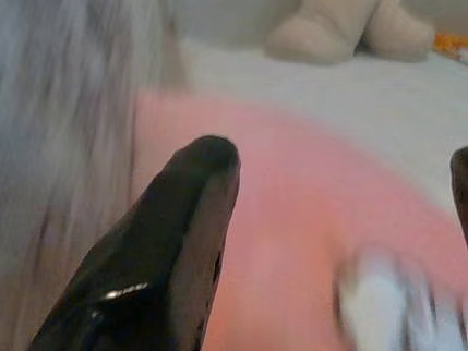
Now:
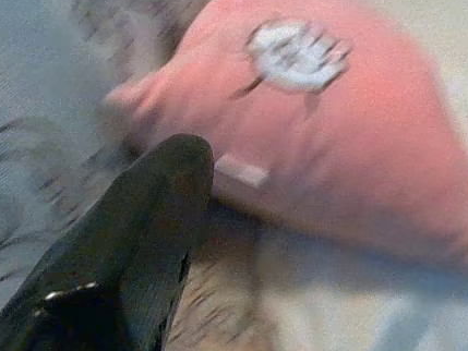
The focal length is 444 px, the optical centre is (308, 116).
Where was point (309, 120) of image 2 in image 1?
out of view
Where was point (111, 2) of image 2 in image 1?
out of view
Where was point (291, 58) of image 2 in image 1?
out of view
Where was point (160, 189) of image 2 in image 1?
on the gripper
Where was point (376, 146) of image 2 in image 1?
out of view
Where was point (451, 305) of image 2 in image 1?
out of view
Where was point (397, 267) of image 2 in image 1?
out of view
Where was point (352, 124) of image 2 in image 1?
out of view
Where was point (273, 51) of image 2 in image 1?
out of view
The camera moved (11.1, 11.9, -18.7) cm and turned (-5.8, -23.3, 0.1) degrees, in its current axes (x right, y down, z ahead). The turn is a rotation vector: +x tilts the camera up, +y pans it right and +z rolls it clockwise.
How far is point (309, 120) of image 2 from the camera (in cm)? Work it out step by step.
Match in image 1: out of view, so can't triangulate
Depth by eye ~ 27.8 cm
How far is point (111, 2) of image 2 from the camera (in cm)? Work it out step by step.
Match in image 1: out of view, so can't triangulate
Depth by eye ~ 28.6 cm
